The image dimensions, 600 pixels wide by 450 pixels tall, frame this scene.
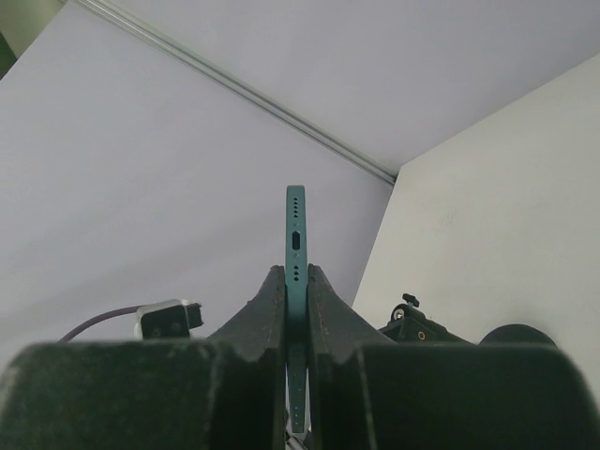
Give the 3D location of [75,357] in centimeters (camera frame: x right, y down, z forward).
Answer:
(-2.1, 1.2, 3.3)

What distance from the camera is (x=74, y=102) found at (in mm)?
814

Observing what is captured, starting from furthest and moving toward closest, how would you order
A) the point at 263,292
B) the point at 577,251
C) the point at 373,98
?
the point at 373,98
the point at 577,251
the point at 263,292

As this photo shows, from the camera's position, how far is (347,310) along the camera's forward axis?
9.7cm

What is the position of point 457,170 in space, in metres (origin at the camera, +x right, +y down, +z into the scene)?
(0.321, -0.123, 0.749)

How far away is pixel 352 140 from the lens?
38.91 inches

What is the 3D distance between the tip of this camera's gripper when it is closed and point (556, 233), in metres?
0.459

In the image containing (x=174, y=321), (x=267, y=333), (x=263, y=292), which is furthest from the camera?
(x=174, y=321)

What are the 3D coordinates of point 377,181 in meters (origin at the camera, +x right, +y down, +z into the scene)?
(0.222, -0.141, 1.066)

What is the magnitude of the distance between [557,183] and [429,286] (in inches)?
10.00

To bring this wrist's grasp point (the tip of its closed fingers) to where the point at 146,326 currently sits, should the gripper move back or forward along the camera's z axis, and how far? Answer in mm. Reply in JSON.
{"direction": "forward", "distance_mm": 183}

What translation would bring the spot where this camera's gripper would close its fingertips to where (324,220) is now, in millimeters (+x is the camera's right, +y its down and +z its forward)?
(65, -42, 835)

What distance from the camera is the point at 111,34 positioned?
2.848 feet

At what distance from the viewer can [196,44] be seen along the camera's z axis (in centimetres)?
88.3

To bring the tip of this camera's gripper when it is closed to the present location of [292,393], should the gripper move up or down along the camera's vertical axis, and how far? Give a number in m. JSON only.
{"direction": "down", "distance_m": 0.033}

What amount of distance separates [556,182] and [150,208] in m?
0.773

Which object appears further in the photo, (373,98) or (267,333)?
(373,98)

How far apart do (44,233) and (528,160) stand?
0.915 m

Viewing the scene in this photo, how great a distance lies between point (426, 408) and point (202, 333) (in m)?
0.851

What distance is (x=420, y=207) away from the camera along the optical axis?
812 millimetres

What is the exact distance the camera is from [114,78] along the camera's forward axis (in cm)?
85.3

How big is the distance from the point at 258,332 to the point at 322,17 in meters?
0.734

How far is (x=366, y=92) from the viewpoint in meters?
0.809

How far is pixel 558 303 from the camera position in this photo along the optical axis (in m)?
0.421

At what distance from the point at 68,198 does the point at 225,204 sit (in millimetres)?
335

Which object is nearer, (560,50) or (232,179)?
(560,50)

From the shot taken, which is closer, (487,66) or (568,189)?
(568,189)
